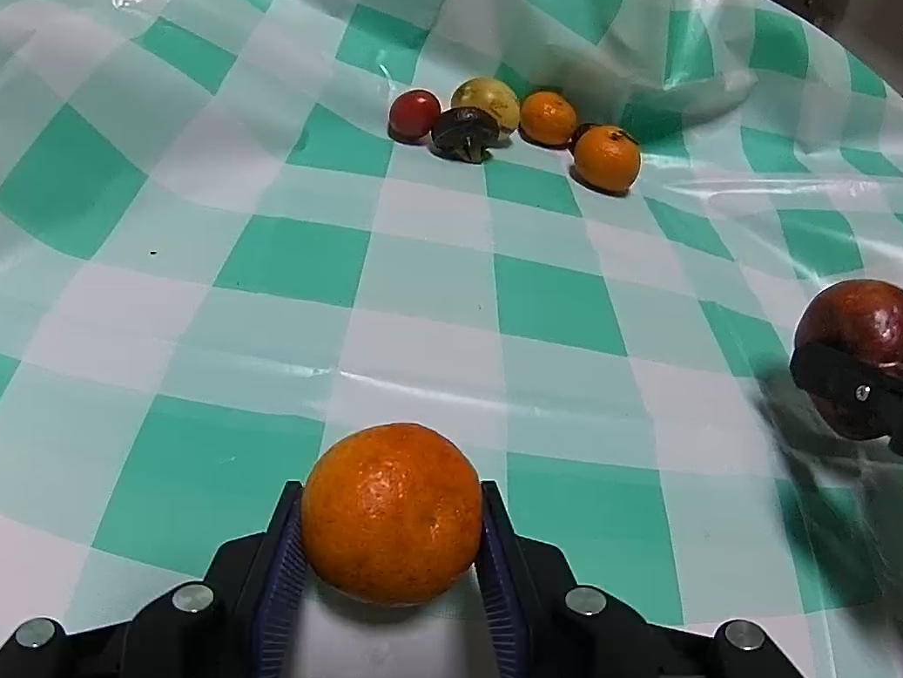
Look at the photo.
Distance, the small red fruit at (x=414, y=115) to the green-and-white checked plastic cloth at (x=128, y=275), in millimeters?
About 196 mm apart.
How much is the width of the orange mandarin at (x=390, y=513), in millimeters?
Around 37 mm across.
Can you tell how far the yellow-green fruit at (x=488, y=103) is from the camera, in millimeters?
It's roughly 306 mm from the lens.
